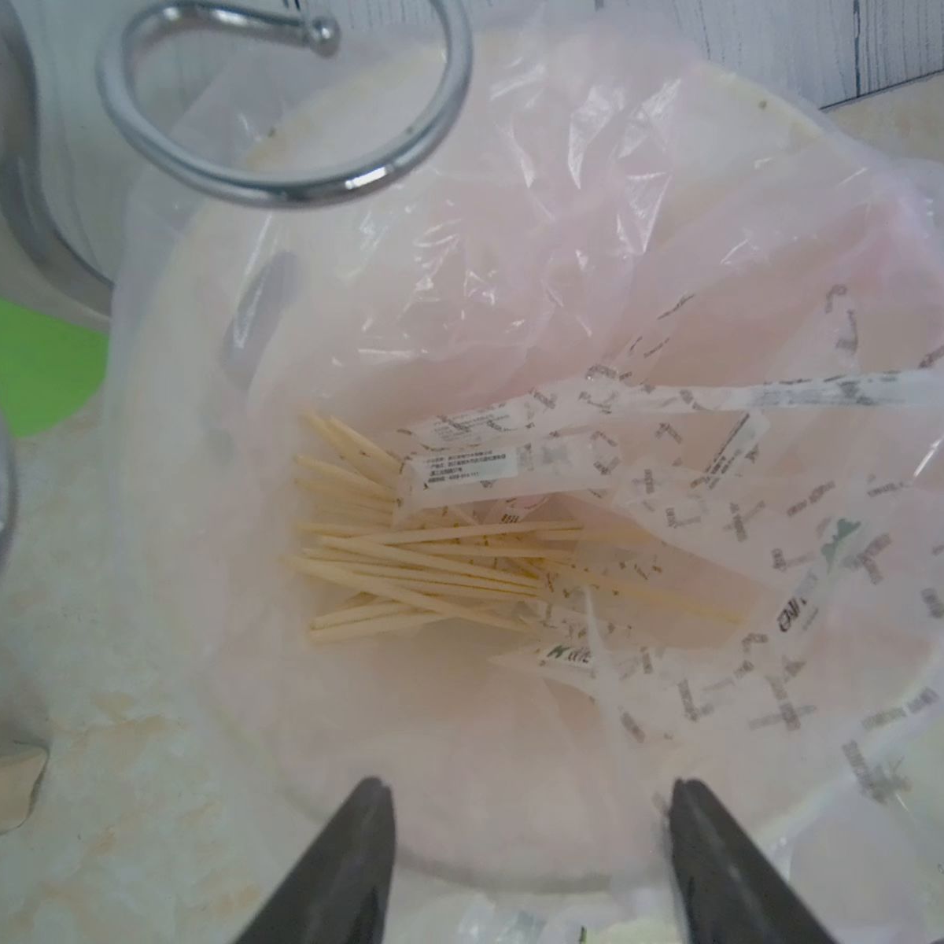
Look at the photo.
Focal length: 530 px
- the bag near x=642, y=204 lateral offset (inches): right: 1.6
- fingertip plane to the bag near x=642, y=204 (inches): 4.9
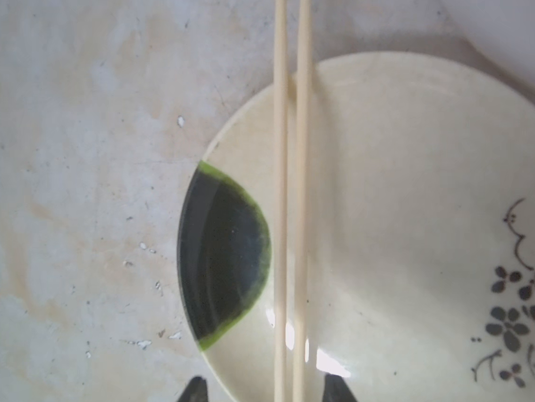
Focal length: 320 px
- the small cream plate near x=409, y=219 lateral offset (inches): right: 2.1
- fingertip plane to the small cream plate near x=409, y=219 (inches): 1.7
